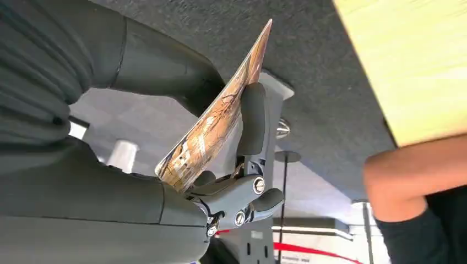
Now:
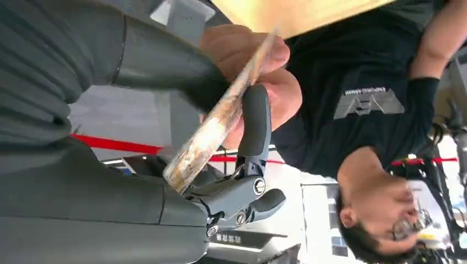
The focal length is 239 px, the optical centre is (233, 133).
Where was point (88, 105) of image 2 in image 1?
[149, 163]
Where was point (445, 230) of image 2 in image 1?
out of view
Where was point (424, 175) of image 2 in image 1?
out of view
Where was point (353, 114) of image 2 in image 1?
out of view
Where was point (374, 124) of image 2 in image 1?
out of view
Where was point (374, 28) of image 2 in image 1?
out of view
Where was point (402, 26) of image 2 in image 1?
out of view
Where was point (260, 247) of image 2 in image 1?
out of view
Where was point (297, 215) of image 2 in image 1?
out of view
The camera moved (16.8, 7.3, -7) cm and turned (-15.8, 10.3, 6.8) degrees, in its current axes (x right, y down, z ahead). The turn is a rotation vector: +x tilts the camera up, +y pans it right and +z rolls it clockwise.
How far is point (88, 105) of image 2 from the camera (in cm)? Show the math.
Match in image 1: (149, 163)
Lens distortion: small
Corrected for the turn = (149, 163) rotated by (15.8, -10.3, -6.8) degrees = (98, 110)
Disparity in x = 98 - 88 = 10 px
Pixels from centre = 98 - 233 = -135 px
Depth = (focal length * move right - pixels from centre * move ahead) / disparity = (239 * 16.8 - (-135) * (-7)) / 10 = (4015.2 - 945) / 10 = 3070.2 / 10 = 307.0 cm
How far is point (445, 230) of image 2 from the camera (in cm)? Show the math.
Match in image 1: out of view, so can't triangulate
Estimated depth ≈ 127.9 cm
